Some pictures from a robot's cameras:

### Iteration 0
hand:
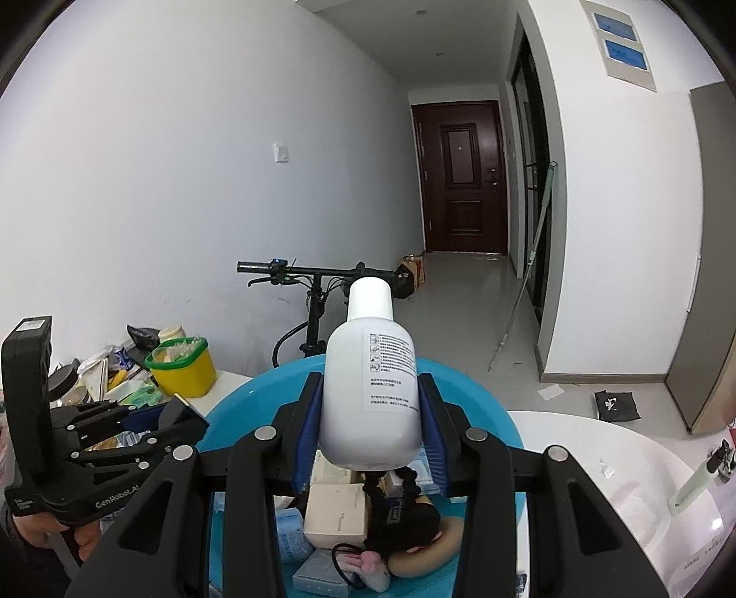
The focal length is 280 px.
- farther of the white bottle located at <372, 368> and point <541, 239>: point <541, 239>

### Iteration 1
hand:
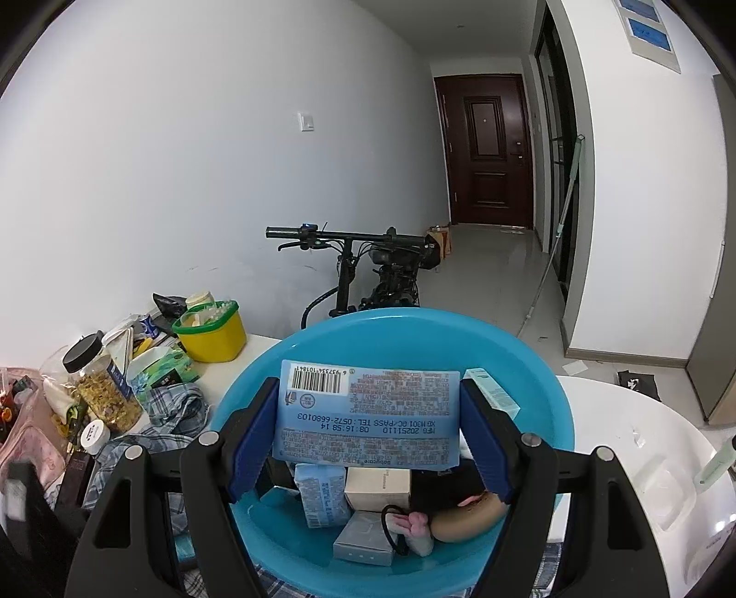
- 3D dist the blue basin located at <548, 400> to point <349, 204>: 1.48 metres
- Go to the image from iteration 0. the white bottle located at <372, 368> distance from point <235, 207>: 1.05 metres
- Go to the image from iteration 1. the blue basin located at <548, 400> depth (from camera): 0.21 metres

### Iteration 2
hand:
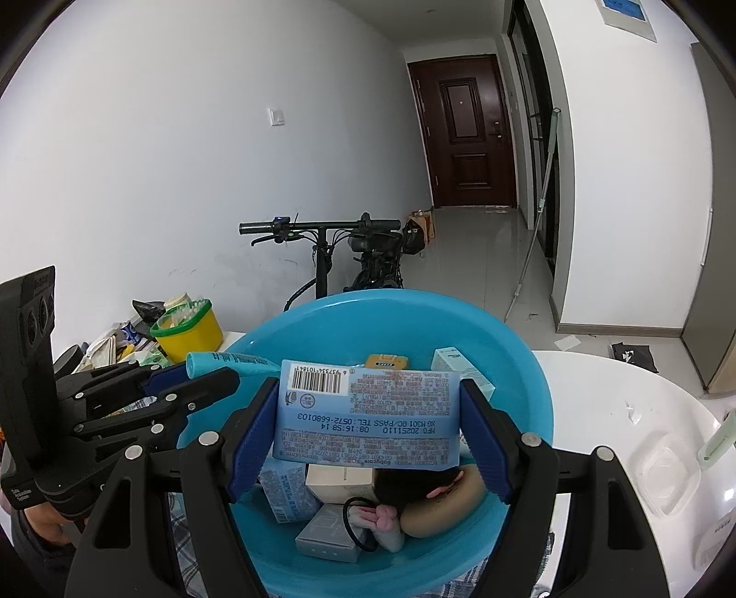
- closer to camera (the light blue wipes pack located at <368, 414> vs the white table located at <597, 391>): the light blue wipes pack
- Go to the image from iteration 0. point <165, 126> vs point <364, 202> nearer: point <165, 126>
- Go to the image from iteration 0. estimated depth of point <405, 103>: 2.97 metres
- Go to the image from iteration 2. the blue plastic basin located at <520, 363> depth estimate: 0.22 metres
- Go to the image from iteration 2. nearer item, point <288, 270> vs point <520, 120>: point <288, 270>
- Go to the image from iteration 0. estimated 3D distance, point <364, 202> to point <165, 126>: 1.59 metres
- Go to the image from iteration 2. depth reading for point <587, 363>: 0.29 metres
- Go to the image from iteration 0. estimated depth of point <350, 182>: 1.80 metres
